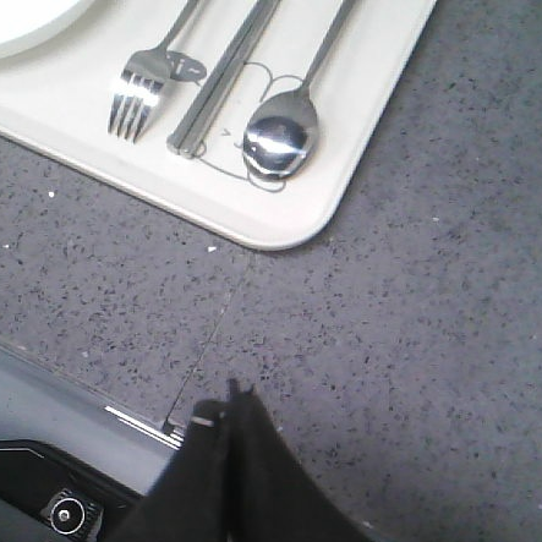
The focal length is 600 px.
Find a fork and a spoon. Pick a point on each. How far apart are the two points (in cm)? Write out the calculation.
Fork: at (146, 72), depth ≈ 32.4 cm
Spoon: at (282, 131), depth ≈ 31.1 cm
Gap across the image ≈ 7.9 cm
Depth gap = 32.4 - 31.1 = 1.3 cm
Total distance = √(gap across the image² + depth gap²) = √(7.9² + 1.3²) = 8.0 cm
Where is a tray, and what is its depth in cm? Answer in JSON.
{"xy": [45, 97], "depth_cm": 33.1}
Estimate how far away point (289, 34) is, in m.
0.343
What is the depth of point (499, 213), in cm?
30.3
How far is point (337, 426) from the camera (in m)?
0.269
